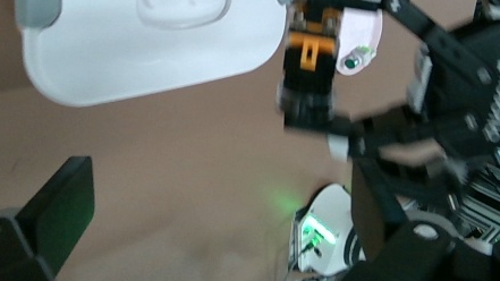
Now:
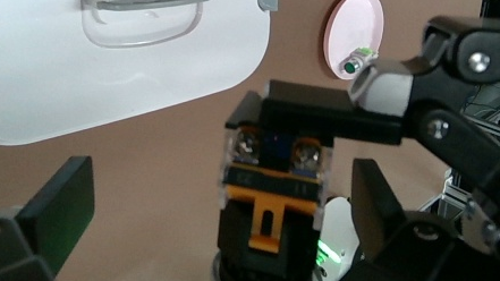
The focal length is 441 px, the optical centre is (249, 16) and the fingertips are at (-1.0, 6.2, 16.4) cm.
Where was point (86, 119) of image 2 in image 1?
[135, 88]
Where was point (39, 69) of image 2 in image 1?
[101, 43]
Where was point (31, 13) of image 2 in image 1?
out of view
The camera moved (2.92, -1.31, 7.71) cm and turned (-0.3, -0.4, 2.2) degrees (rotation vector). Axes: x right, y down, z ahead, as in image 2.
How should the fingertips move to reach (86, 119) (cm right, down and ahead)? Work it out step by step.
In image 1: (135, 88)
Lens distortion: small
Corrected for the turn = (135, 88) rotated by (0.3, 0.4, -2.2) degrees = (141, 90)
Parallax in x = 141 - 86 = 55 px
Pixels from centre = 141 - 249 = -108 px
Depth = (focal length × move right - pixels from centre × move ahead) / parallax = (441 × 2.92 - (-108) × 7.71) / 55 = (1287.72 - (-832.68)) / 55 = 2120.4 / 55 = 38.6 cm
Right of the camera = (x - centre x) × depth / focal length = (86 - 249) × 38.6 / 441 = -14.3 cm
Down from the camera = (y - centre y) × depth / focal length = (119 - 16) × 38.6 / 441 = 9.0 cm
Offset = (right, down, depth) - fingertips = (-14.3, 9.0, 38.6) - (-1.0, 6.2, 16.4) = (-13.3, 2.8, 22.2) cm
Between the fingers? no
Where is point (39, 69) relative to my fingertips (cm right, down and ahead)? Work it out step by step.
In image 1: (101, 43)
Lens distortion: small
Corrected for the turn = (101, 43) rotated by (0.3, 0.4, -2.2) degrees = (106, 46)
Parallax in x = 106 - 39 = 67 px
Pixels from centre = 106 - 249 = -143 px
Depth = (focal length × move right - pixels from centre × move ahead) / parallax = (441 × 2.92 - (-143) × 7.71) / 67 = (1287.72 - (-1102.53)) / 67 = 2390.25 / 67 = 35.7 cm
Right of the camera ≈ -17.2 cm
Down from the camera ≈ 4.4 cm
Offset = (right, down, depth) - fingertips = (-17.2, 4.4, 35.7) - (-1.0, 6.2, 16.4) = (-16.2, -1.8, 19.3) cm
Between the fingers? no
